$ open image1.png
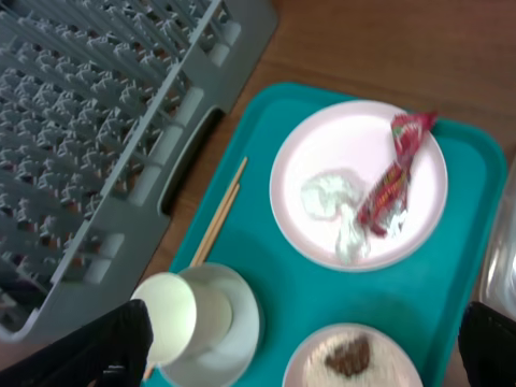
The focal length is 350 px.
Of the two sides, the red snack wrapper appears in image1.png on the right.
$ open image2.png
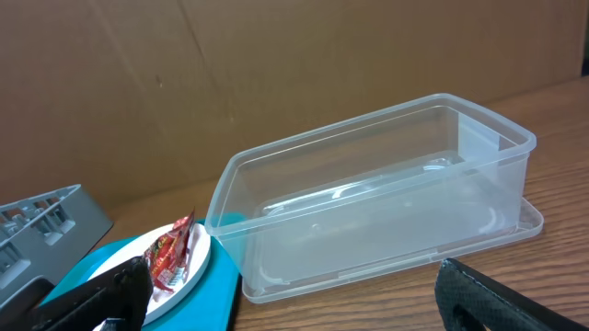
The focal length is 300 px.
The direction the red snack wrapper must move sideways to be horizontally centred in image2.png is right.
